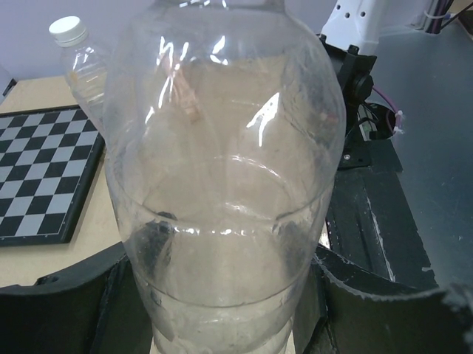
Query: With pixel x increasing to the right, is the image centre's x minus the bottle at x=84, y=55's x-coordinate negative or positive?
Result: positive
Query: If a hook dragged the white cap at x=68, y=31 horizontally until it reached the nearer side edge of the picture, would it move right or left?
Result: left
